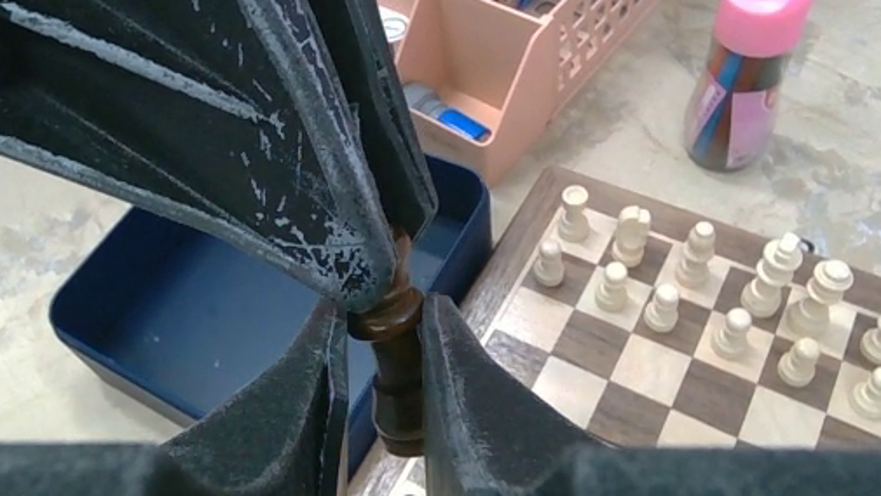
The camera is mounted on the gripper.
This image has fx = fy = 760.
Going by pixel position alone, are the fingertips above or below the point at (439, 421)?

above

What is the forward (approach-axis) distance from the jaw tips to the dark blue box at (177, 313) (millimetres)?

164

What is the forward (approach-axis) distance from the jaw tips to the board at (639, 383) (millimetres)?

88

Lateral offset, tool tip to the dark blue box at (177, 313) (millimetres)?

left 128

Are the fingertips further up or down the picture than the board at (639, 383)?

up

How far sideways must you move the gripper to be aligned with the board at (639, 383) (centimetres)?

right 11.8

